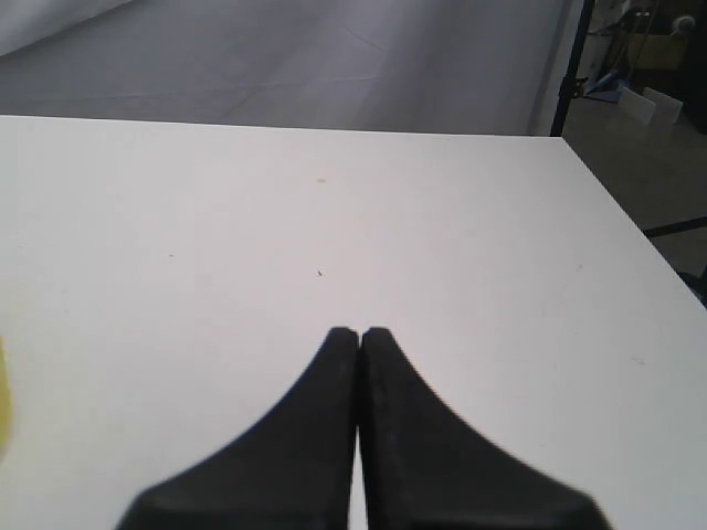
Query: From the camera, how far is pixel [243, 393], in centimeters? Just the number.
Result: 31.8
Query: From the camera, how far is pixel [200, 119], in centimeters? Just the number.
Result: 101.3
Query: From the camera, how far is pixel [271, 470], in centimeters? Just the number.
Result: 6.2
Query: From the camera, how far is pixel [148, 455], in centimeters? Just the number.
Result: 28.3
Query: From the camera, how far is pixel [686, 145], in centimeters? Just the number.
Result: 249.3
